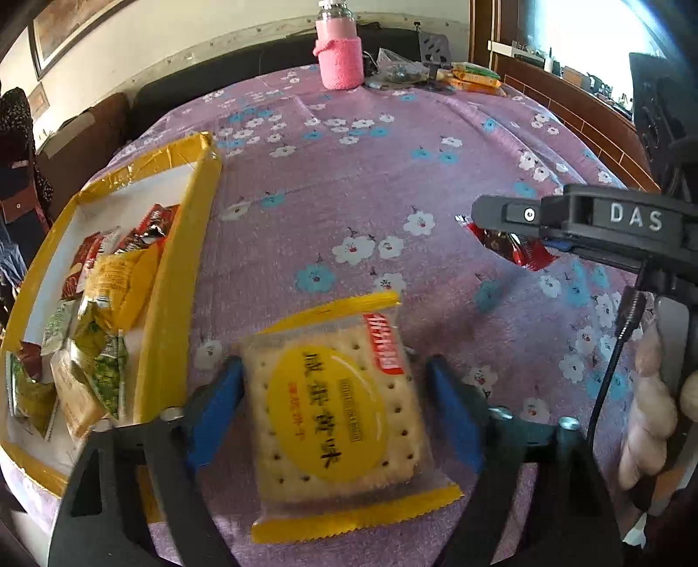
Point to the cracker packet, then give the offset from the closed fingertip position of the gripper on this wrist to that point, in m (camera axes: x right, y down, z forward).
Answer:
[340, 415], offset (0.002, 0.012, -0.040)

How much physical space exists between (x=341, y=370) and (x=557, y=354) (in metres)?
0.125

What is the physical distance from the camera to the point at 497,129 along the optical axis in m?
0.250

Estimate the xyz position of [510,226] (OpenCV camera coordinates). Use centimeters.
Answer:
(8.4, -2.9, 10.8)

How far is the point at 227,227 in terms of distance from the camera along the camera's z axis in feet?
0.626

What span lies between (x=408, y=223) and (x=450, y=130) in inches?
7.51

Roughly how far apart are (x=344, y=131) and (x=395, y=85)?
0.796ft

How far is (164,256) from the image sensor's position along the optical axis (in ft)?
0.399

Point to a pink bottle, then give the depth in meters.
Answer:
(340, 57), 0.334 meters

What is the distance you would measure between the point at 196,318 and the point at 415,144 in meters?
0.256

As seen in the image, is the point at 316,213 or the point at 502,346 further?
the point at 316,213

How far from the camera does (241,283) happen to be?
0.519 feet

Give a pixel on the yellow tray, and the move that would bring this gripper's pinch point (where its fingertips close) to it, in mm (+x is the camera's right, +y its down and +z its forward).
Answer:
[175,305], offset (-85, -24, -7)

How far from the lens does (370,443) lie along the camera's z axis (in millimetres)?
84

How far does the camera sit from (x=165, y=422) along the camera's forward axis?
64mm

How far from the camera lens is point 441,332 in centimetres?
12.9

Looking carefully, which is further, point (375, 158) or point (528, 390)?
point (375, 158)

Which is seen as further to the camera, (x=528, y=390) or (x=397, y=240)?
(x=397, y=240)

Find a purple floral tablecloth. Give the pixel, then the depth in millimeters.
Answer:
(371,183), 206 millimeters

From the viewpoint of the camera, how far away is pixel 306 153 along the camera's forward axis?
9.65 inches

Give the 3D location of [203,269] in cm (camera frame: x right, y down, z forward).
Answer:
(-9.0, -1.2, 16.8)
